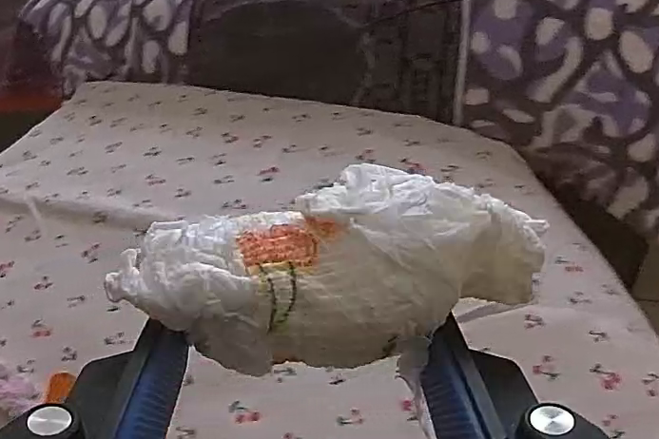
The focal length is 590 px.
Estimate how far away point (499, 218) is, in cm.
10.1
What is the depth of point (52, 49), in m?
0.634
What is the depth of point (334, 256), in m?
0.101
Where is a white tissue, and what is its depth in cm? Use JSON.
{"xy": [339, 280], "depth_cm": 9.9}
